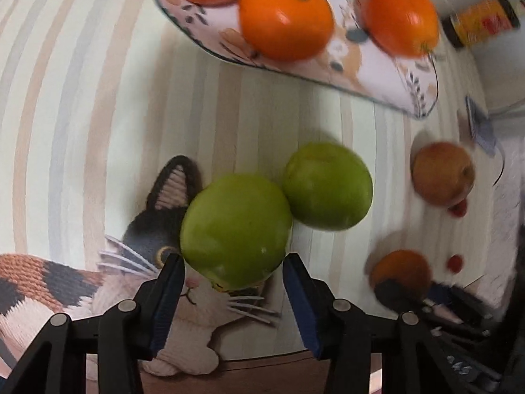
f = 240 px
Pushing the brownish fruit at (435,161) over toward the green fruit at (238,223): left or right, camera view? Left.
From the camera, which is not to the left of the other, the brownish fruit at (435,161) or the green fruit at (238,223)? The brownish fruit.
